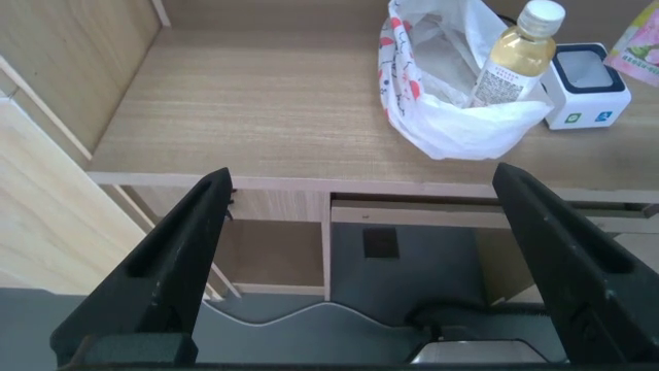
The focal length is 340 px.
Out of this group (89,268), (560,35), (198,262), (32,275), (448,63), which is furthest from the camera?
(32,275)

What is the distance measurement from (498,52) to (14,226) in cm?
79.2

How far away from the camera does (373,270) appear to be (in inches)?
41.33

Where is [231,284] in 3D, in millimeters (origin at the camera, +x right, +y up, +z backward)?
(-255, -244, -890)

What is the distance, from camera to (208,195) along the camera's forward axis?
11.0 centimetres

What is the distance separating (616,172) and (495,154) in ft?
0.55

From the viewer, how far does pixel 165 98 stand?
1.572 ft

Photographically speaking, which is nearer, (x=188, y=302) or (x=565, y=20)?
(x=188, y=302)

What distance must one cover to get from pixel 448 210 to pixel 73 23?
0.53 metres

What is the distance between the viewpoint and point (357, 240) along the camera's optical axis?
3.615 feet

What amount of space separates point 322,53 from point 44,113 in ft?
1.23

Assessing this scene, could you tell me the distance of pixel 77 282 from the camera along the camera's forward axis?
34.25 inches

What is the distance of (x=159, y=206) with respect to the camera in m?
0.51

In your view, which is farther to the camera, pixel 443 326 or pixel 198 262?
pixel 443 326

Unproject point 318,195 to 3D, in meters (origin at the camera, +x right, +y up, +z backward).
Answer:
(-0.013, -0.004, -0.463)

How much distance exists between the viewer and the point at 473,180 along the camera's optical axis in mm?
411

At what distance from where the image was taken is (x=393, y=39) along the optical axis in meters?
0.47

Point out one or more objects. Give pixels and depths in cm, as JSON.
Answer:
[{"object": "scanner", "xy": [587, 88], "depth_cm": 42.9}, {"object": "bag", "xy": [452, 113], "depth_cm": 35.4}, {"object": "bottle", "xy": [515, 57], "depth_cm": 34.1}]
